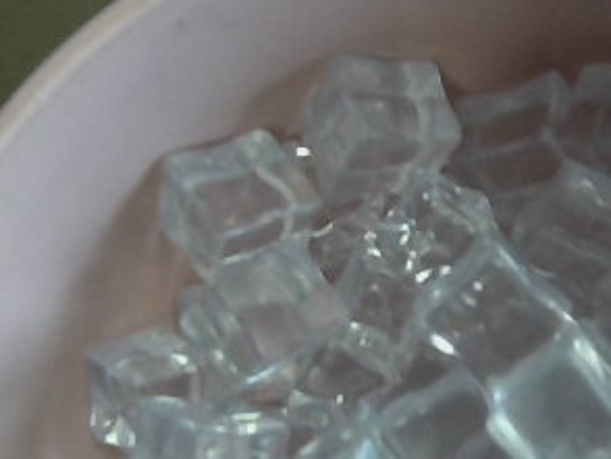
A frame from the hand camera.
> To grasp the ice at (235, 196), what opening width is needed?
3.0 centimeters.
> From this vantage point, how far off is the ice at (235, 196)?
19.0 centimeters.
